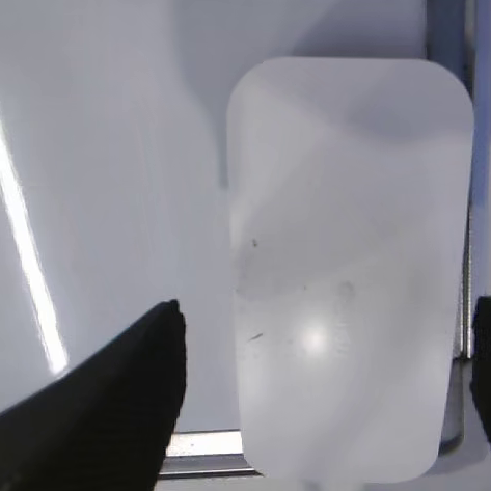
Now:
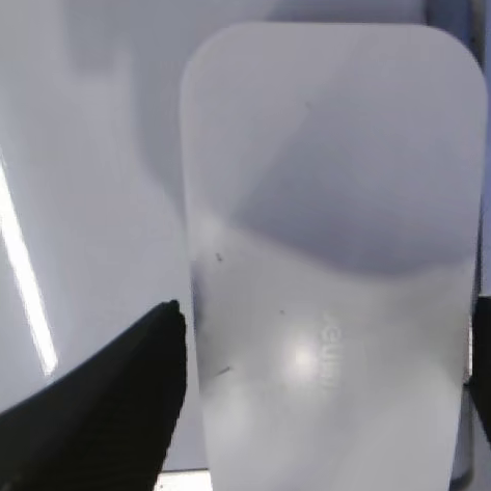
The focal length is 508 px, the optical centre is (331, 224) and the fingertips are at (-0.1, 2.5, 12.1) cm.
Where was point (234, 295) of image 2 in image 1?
[262, 272]
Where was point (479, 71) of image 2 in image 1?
[468, 97]
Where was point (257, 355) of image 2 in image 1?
[283, 325]
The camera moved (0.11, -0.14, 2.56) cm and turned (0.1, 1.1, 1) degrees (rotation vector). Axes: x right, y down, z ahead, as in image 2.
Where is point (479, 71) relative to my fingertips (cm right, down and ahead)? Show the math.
Same point in image 1: (468, 97)
Lens distortion: small
Corrected for the turn = (468, 97) rotated by (-0.1, -1.1, -1) degrees = (455, 96)
Shift in y = 96 - 71 = 25 px
Pixels from centre = 96 - 224 = -128 px
Depth = (focal length * move down - pixels from centre * move ahead) / shift = (508 * (-0.14) - (-128) * 2.56) / 25 = (-71.12 - (-327.68)) / 25 = 256.56 / 25 = 10.3 cm
Right of the camera = (x - centre x) * depth / focal length = (479 - 331) * 10.3 / 508 = 3.0 cm
Down from the camera = (y - centre y) * depth / focal length = (71 - 224) * 10.3 / 508 = -3.1 cm
Offset = (right, down, depth) - fingertips = (3.0, -3.1, 10.3) - (-0.1, 2.5, 12.1) = (3.1, -5.6, -1.8) cm
Between the fingers? no
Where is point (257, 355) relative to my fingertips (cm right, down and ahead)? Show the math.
Same point in image 1: (283, 325)
Lens distortion: small
Corrected for the turn = (283, 325) rotated by (-0.1, -1.1, -1) degrees = (275, 327)
Shift in y = 327 - 355 = -28 px
Pixels from centre = 327 - 224 = 103 px
Depth = (focal length * move down - pixels from centre * move ahead) / shift = (508 * (-0.14) - 103 * 2.56) / (-28) = (-71.12 - 263.68) / (-28) = -334.8 / (-28) = 12.0 cm
Right of the camera = (x - centre x) * depth / focal length = (257 - 331) * 12.0 / 508 = -1.7 cm
Down from the camera = (y - centre y) * depth / focal length = (355 - 224) * 12.0 / 508 = 3.1 cm
Offset = (right, down, depth) - fingertips = (-1.7, 3.1, 12.0) - (-0.1, 2.5, 12.1) = (-1.6, 0.6, -0.1) cm
Between the fingers? yes
